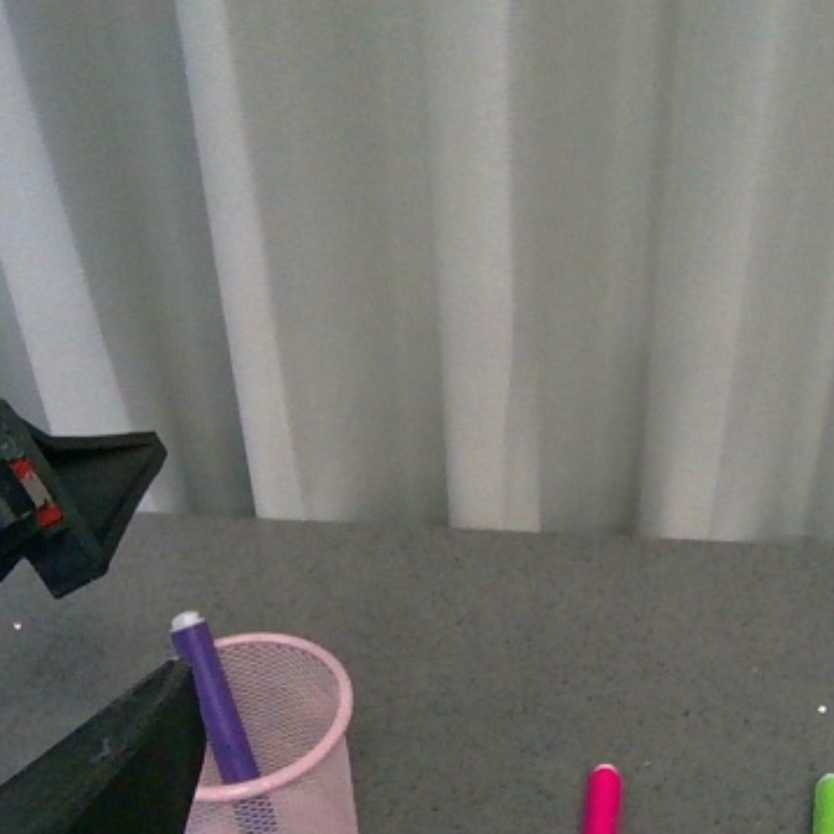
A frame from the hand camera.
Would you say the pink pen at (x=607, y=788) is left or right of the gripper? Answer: Right, no doubt.
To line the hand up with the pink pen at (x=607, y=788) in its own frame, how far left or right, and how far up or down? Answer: You'd move 4.7 cm to the right and 27.4 cm down.
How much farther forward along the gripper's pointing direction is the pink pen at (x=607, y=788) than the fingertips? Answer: That'd be 23.2 cm.
